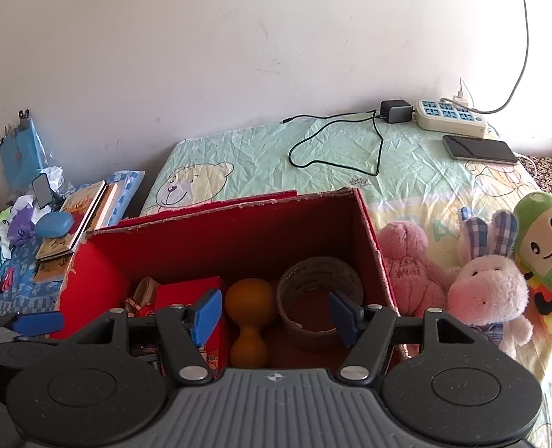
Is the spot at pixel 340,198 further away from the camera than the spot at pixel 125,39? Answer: no
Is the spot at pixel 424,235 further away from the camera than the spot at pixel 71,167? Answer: no
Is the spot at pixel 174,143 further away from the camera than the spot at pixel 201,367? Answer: yes
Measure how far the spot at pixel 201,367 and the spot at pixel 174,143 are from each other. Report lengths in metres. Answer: I'd say 0.690 m.
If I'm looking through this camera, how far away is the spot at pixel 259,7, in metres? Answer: It's roughly 0.424 m from the lens.
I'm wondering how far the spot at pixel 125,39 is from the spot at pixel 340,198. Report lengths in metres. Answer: My estimate is 0.591 m.
